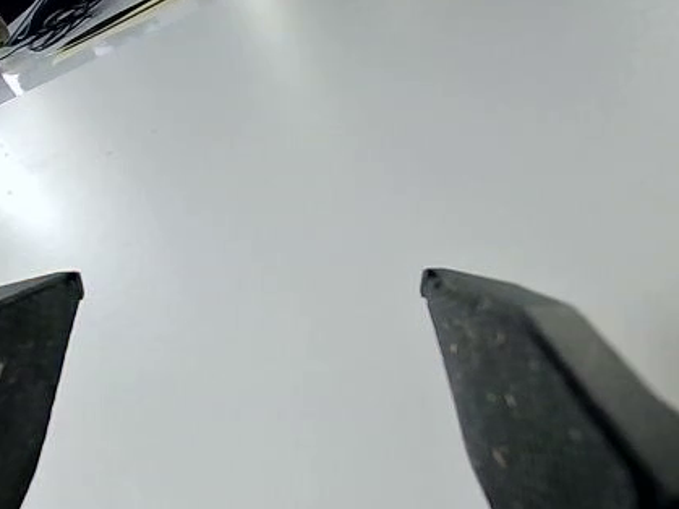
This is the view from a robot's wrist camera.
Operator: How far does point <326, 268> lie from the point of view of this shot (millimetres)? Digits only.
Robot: 161
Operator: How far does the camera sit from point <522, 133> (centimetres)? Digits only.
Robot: 17.4
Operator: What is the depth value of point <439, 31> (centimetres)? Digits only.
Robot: 24.1
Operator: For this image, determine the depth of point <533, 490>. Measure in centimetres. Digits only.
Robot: 7.0
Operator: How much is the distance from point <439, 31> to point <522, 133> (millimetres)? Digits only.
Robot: 95
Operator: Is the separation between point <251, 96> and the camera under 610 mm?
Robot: yes
